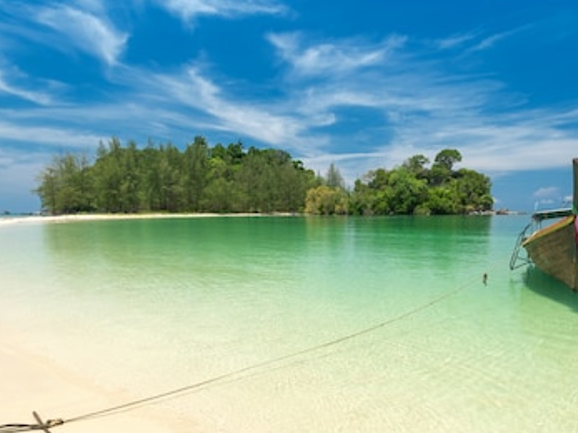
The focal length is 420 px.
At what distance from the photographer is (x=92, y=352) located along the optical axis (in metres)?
6.80

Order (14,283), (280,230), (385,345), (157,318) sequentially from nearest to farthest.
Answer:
(385,345) → (157,318) → (14,283) → (280,230)

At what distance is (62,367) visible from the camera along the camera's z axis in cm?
614

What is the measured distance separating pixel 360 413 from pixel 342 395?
0.51 metres

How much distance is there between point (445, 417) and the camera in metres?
4.26

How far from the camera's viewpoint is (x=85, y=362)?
20.8 feet

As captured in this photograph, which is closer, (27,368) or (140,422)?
(140,422)

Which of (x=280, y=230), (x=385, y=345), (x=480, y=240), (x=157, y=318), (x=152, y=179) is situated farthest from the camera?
(x=152, y=179)

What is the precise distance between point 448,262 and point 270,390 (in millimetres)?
13822

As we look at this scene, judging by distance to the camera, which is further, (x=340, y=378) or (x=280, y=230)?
(x=280, y=230)

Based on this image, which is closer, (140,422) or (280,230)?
(140,422)

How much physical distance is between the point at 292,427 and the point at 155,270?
1193 centimetres

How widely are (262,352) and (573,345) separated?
16.9 feet

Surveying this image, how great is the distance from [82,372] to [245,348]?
2168 mm

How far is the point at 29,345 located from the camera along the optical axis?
717 cm

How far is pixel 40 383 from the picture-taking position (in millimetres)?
5477

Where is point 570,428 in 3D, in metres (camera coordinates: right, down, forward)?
(2.87, 2.18, 3.87)

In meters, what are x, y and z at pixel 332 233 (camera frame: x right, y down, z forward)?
(3.78, 1.52, 34.43)

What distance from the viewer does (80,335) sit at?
7706 mm

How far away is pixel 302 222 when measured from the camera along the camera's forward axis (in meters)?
57.4

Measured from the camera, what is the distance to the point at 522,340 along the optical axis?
671 centimetres

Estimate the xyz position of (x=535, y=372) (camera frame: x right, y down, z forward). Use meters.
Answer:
(3.43, 2.17, 5.35)

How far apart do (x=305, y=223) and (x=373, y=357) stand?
4647cm
